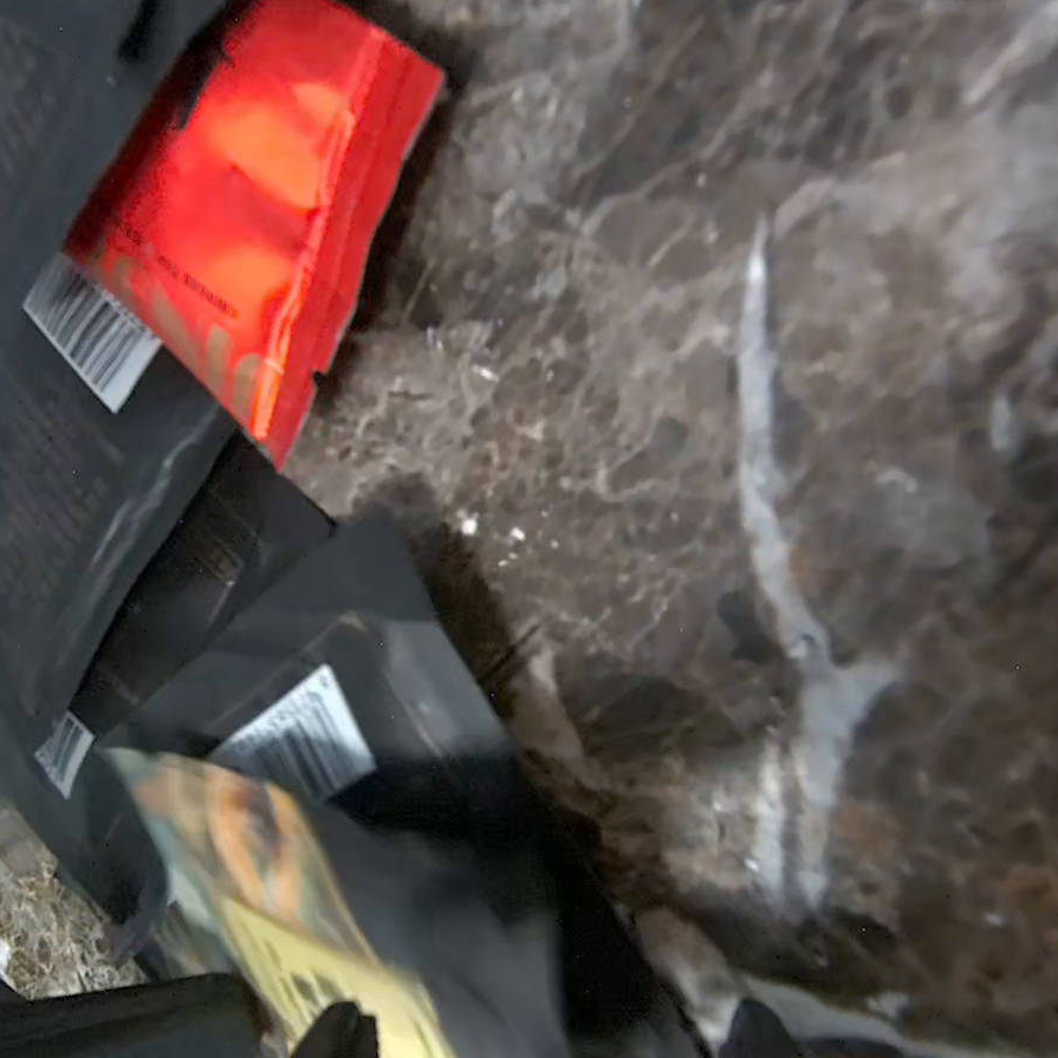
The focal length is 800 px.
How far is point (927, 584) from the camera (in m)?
0.08
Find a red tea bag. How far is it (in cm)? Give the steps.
Pixel: (226, 228)
Edges: (174, 352), (362, 18)
Size in the image = sqrt((362 - 174)^2 + (352 - 18)^2) = 383 px
Actual size: about 5.2 cm
Distance from the camera = focal length * actual size / size in the image = 800 * 5.2 / 383 = 10.9 cm
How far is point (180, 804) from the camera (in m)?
0.14
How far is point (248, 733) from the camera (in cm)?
12.5
